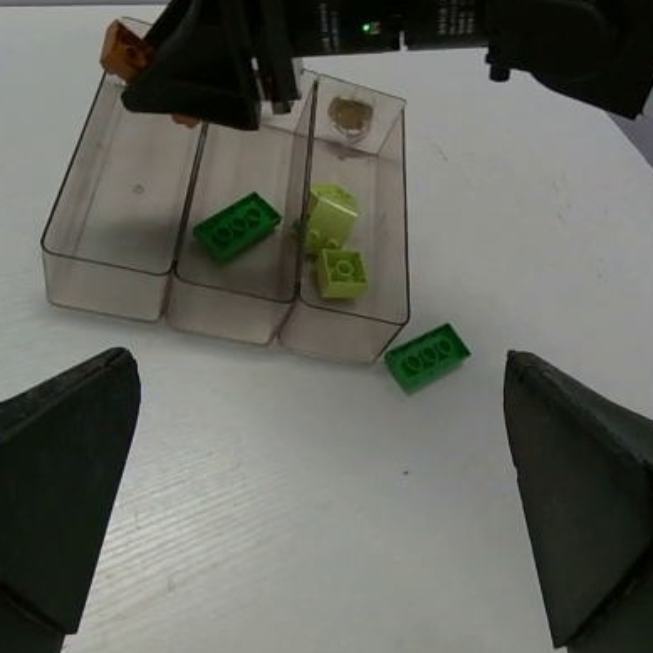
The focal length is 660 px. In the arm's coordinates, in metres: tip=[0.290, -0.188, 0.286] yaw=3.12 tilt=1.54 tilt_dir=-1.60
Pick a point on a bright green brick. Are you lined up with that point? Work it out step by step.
Bright green brick: pixel (237, 227)
Going straight down, the gripper lands at: (163, 612)
Gap right in the picture: about 0.008 m
Gap up in the picture: about 0.267 m
Picture right, in the arm's axes = (cos(yaw), sin(yaw)) = (cos(3.12), sin(3.12)) = (-1.000, 0.022)
Picture up, in the arm's axes = (-sin(yaw), cos(yaw)) = (-0.022, -1.000)
Move = gap right * picture right + gap up * picture up = 0.008 * (-1.000, 0.022) + 0.267 * (-0.022, -1.000) = (-0.014, -0.267) m
Goal = tip + move = (0.290, -0.188) + (-0.014, -0.267) = (0.276, -0.455) m
Length of the move = sqrt((-0.014)^2 + (-0.267)^2) = 0.267 m
Lined up (within 0.02 m)? 0.267 >= 0.02, so no
